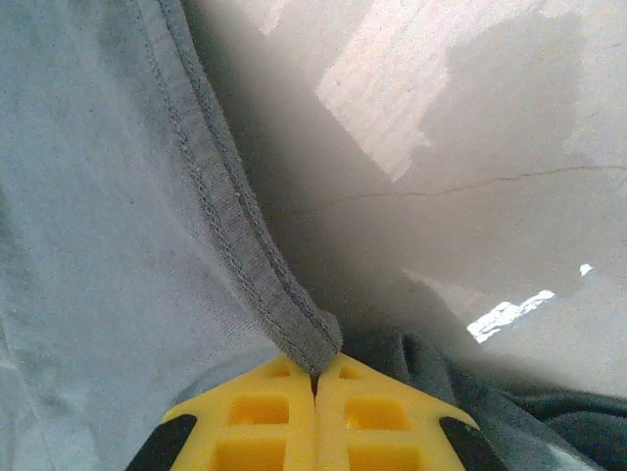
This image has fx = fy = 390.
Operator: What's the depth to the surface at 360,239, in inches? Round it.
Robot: ~5 inches
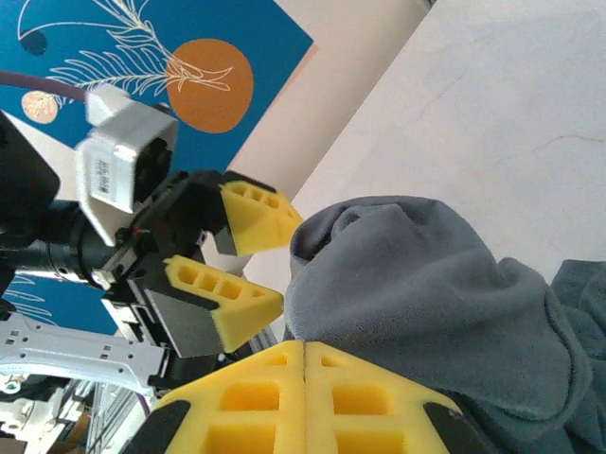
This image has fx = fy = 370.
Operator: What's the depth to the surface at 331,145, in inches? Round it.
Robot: ~31 inches
